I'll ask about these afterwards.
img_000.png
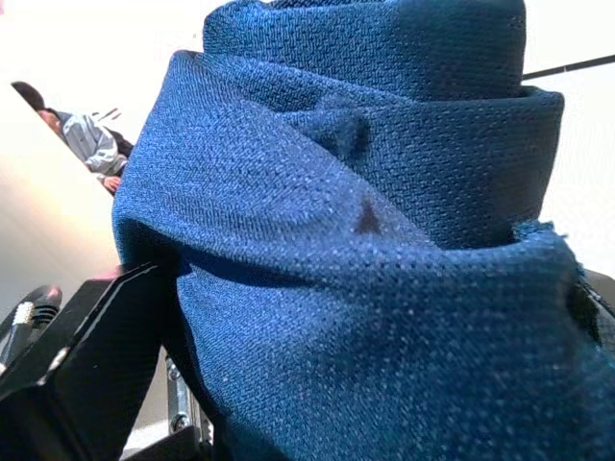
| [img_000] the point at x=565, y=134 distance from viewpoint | 1.2 m |
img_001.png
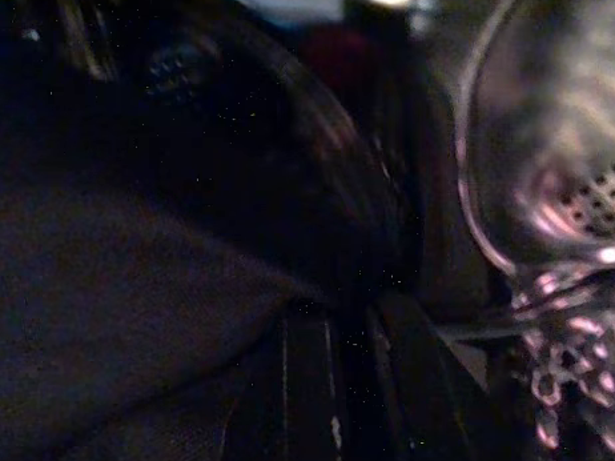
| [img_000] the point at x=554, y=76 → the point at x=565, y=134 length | 0.4 m |
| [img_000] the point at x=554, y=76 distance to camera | 1.5 m |
